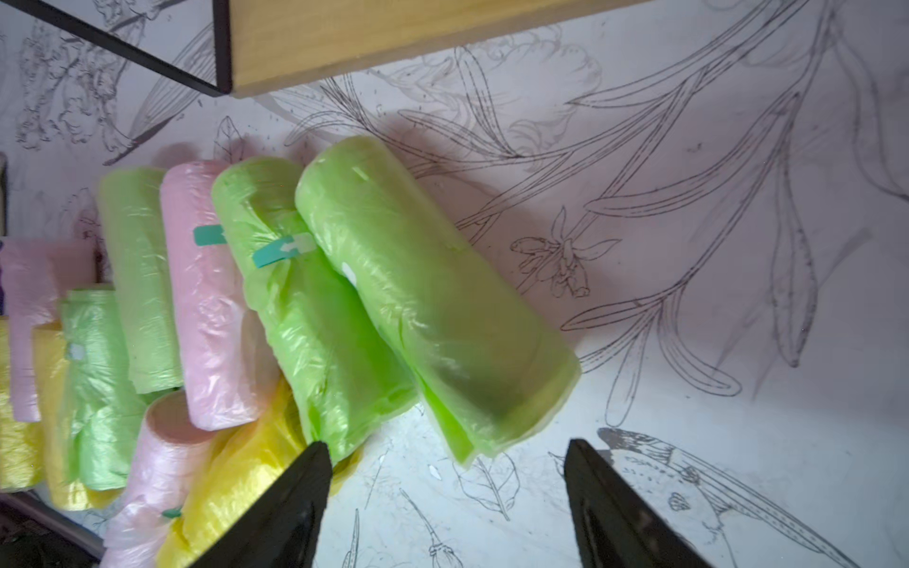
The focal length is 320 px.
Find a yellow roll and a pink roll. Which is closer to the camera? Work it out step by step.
Yellow roll: at (71, 495), depth ≈ 23.9 cm
Pink roll: at (225, 351), depth ≈ 17.4 cm
Comparison: 17.4 < 23.9
Closer: pink roll
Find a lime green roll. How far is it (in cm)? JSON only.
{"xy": [128, 192], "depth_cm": 19.8}
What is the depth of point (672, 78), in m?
0.132
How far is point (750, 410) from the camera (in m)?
0.128
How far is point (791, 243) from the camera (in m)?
0.121
